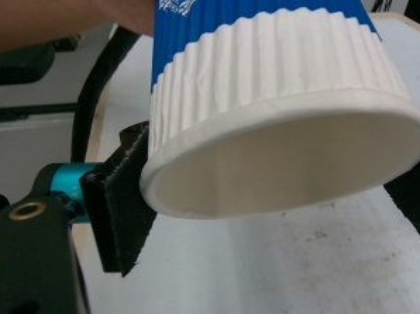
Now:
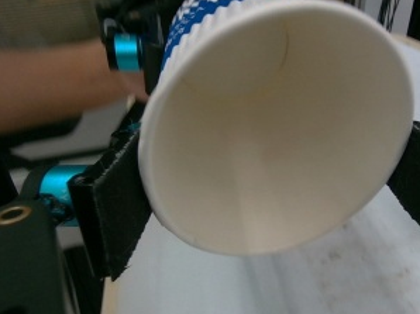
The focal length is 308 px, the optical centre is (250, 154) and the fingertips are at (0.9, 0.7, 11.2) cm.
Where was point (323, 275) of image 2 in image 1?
[307, 253]
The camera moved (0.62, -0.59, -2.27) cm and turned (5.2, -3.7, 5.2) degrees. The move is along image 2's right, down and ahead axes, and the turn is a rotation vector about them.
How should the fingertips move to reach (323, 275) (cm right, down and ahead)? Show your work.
Match in image 1: (307, 253)
Lens distortion: small
With the camera's turn undone = (307, 253) rotated by (-5.2, 3.7, -5.2) degrees = (341, 280)
Parallax in x = 341 - 323 = 18 px
Pixels from centre = 341 - 250 = 91 px
Depth = (focal length × move right - pixels from centre × move ahead) / parallax = (308 × 0.62 - 91 × (-2.27)) / 18 = (190.96 - (-206.57)) / 18 = 397.53 / 18 = 22.1 cm
Right of the camera = (x - centre x) × depth / focal length = (323 - 250) × 22.1 / 308 = 5.2 cm
Down from the camera = (y - centre y) × depth / focal length = (275 - 154) × 22.1 / 308 = 8.7 cm
From the fingertips = (right, down, depth) - fingertips = (5.2, 8.7, 22.1) - (0.9, 0.7, 11.2) = (4.3, 8.0, 10.9) cm
Between the fingers? no
